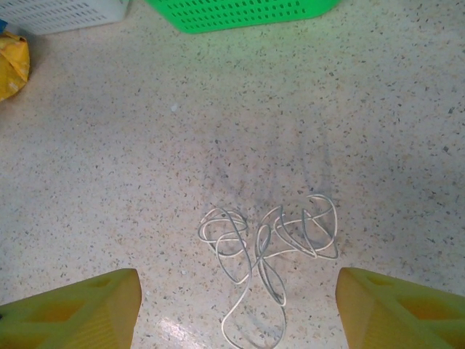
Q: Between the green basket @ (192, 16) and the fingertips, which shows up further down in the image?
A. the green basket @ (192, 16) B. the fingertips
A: B
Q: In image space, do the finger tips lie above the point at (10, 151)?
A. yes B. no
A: B
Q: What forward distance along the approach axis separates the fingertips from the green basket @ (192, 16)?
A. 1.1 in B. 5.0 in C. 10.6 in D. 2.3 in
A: C
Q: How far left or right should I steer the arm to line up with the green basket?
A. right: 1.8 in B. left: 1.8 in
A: B
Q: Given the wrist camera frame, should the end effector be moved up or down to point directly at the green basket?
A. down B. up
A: B
